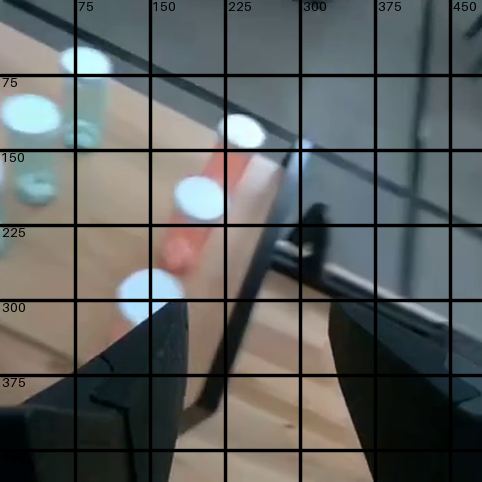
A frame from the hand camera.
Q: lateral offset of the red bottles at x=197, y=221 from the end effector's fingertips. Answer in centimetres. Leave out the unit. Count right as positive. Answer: -2.5
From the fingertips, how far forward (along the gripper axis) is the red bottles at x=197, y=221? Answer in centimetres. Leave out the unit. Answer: 10.2
